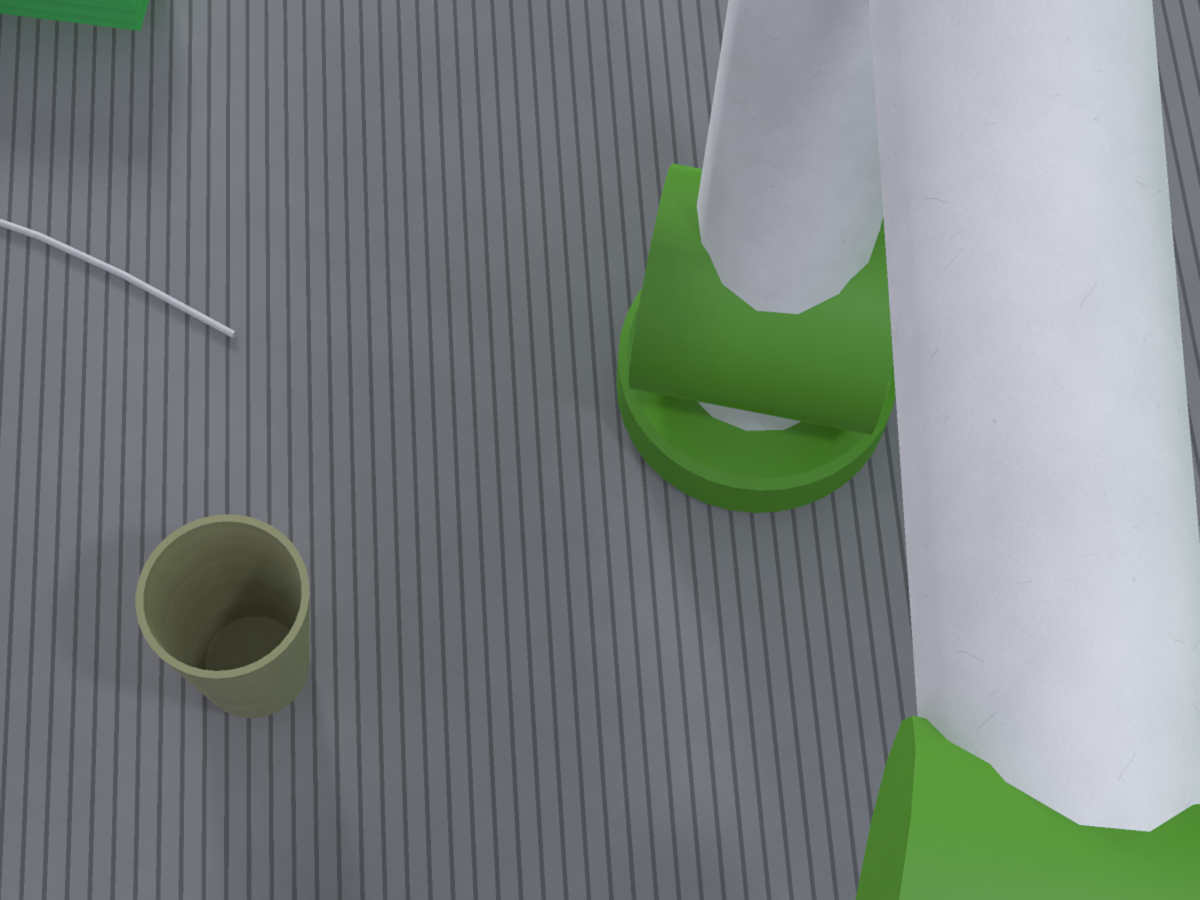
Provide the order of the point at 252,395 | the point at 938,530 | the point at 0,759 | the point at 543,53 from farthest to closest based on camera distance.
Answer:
the point at 543,53 > the point at 252,395 > the point at 0,759 > the point at 938,530

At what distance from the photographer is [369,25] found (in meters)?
1.023

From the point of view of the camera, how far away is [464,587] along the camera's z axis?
0.909 m

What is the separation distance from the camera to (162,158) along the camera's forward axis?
0.991 metres

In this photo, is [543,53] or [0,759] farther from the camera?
[543,53]

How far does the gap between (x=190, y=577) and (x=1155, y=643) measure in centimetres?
46.4

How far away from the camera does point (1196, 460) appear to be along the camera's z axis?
37.00 inches

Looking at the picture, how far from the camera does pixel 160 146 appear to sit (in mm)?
994

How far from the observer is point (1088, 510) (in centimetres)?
49.2

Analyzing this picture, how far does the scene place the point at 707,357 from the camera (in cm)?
83.1

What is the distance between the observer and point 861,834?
869 mm

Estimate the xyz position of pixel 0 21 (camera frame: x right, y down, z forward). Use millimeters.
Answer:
(-298, -213, 1020)

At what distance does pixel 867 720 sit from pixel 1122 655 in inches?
16.01

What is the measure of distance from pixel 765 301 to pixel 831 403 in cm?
5.5

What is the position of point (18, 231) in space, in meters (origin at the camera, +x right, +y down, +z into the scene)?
(-0.275, -0.103, 0.971)

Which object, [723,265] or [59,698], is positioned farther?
[59,698]

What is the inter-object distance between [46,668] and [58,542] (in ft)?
0.191
